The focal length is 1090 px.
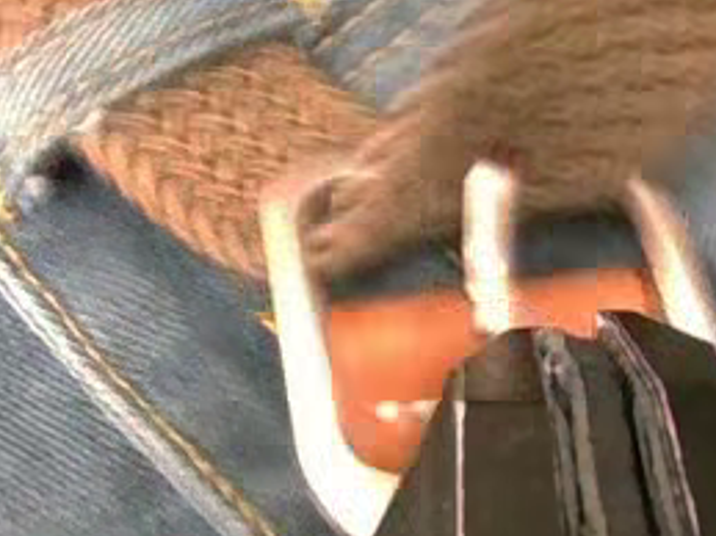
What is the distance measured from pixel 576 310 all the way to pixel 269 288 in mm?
29

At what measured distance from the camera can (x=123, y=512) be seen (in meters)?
0.11

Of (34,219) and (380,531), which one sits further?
(34,219)

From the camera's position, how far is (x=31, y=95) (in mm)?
117

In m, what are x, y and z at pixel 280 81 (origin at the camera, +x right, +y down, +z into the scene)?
(-0.008, -0.020, 0.118)

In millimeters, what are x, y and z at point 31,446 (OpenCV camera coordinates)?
(-33, 18, 116)

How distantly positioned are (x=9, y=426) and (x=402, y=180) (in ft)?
0.16

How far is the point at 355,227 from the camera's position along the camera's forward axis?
0.10m

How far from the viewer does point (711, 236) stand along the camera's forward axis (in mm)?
104

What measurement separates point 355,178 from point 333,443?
1.03 inches

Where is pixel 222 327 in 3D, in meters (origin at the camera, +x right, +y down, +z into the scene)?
(-0.014, 0.006, 0.114)

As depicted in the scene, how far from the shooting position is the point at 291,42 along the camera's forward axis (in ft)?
0.40

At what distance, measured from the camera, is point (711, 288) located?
0.10 meters

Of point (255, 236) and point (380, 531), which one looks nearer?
point (380, 531)

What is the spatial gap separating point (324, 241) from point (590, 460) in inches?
1.70

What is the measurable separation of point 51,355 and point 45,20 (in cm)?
3.6

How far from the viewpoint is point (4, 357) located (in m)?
0.12

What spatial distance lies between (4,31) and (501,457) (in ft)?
0.26

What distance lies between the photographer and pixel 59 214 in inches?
4.72

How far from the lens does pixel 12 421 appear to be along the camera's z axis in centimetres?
11.7
